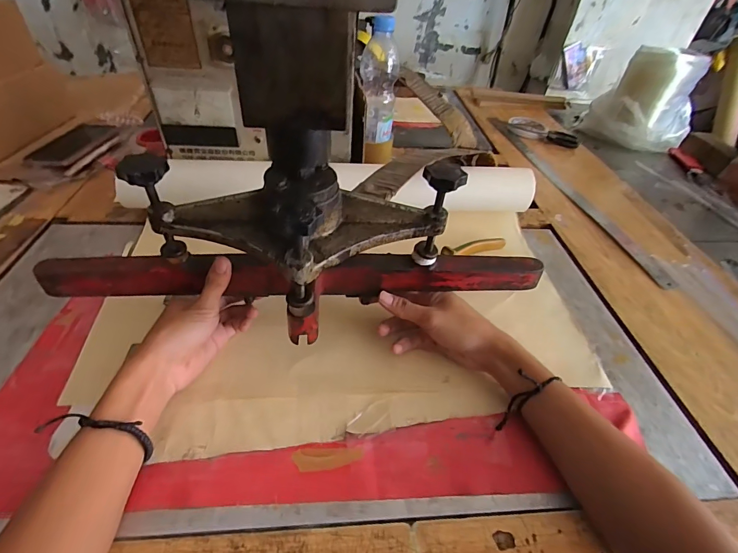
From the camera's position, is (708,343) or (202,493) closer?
(202,493)

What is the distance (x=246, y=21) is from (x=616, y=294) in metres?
0.535

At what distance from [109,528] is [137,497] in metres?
0.026

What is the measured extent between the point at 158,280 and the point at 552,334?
434mm

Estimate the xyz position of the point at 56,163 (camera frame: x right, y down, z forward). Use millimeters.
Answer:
(-534, -194, 666)

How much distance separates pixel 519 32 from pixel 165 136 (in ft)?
5.125

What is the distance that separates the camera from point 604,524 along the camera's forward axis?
30.4 centimetres

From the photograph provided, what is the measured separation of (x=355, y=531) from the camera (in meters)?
0.304

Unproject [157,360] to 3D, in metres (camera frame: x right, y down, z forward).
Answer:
(-0.181, 0.072, 0.333)

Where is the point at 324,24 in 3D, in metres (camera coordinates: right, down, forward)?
(-0.026, -0.149, 0.230)

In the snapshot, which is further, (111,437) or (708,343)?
(708,343)

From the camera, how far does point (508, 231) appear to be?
2.010 feet

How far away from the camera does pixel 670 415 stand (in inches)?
15.62

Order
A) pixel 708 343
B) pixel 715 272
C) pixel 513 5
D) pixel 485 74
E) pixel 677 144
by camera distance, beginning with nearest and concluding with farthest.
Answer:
1. pixel 708 343
2. pixel 715 272
3. pixel 677 144
4. pixel 513 5
5. pixel 485 74

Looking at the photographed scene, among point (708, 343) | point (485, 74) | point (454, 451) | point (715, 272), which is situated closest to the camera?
point (454, 451)

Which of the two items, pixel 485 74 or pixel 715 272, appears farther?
pixel 485 74

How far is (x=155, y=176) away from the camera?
300 millimetres

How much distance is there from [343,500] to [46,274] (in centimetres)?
33.8

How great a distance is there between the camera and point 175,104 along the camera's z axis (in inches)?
19.52

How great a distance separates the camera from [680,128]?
1003 mm

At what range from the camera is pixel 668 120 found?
99.7 cm

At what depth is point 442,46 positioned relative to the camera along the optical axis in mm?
1560

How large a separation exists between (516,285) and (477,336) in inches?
3.19
